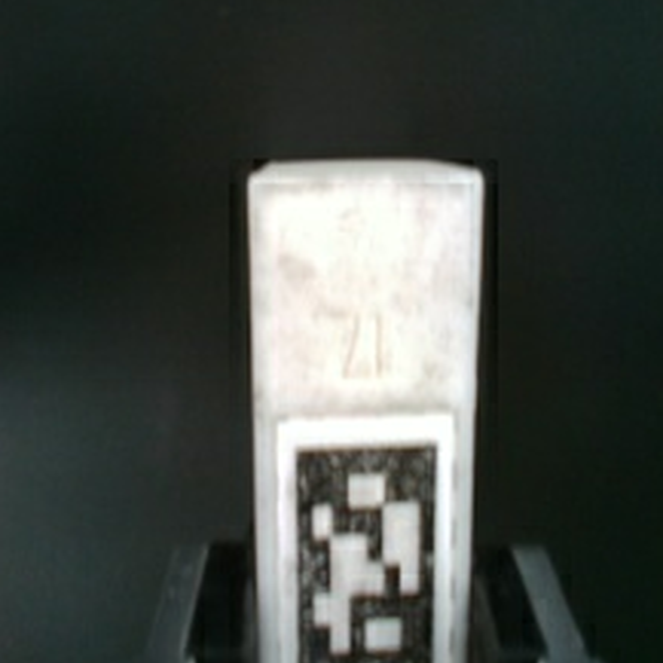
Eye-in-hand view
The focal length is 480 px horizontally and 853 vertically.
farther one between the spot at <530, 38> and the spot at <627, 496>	the spot at <627, 496>
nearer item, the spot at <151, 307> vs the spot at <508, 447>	the spot at <151, 307>
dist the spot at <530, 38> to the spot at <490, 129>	0.012 meters
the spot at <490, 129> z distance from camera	0.096 meters
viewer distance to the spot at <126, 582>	0.106 meters
